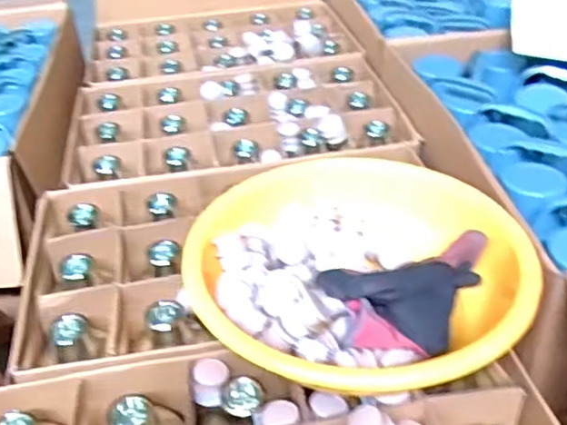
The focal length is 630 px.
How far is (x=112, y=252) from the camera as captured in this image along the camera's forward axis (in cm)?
85.3

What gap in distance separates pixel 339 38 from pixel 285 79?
0.832ft

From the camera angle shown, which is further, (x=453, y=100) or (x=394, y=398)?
(x=453, y=100)

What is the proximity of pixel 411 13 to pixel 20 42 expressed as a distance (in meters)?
0.839

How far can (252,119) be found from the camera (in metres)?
1.144

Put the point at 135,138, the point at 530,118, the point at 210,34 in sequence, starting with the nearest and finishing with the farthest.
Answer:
the point at 530,118, the point at 135,138, the point at 210,34

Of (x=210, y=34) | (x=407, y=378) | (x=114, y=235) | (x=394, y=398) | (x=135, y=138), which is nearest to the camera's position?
(x=407, y=378)

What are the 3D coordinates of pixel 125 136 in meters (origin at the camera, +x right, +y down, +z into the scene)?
(-0.283, -0.136, 1.120)

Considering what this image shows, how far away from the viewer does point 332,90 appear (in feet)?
3.871

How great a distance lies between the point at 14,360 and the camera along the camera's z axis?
0.710m

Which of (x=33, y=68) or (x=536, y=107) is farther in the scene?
(x=33, y=68)

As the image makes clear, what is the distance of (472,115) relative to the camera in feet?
3.386

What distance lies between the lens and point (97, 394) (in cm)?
68.1

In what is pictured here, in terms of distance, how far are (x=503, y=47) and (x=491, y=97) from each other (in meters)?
0.167

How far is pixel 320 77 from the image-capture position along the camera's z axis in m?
1.245

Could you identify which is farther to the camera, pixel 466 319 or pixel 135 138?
pixel 135 138

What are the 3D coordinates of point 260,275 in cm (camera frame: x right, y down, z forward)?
(-2.7, 7.3, 73.2)

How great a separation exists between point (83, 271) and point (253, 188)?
26.6 centimetres

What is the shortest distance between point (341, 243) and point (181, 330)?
0.229 metres

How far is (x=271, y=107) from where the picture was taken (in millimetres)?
1158

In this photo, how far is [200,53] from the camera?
1.374 m

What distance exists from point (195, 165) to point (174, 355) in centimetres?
41.0

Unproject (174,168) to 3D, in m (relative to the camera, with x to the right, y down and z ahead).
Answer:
(-0.179, -0.073, 1.033)
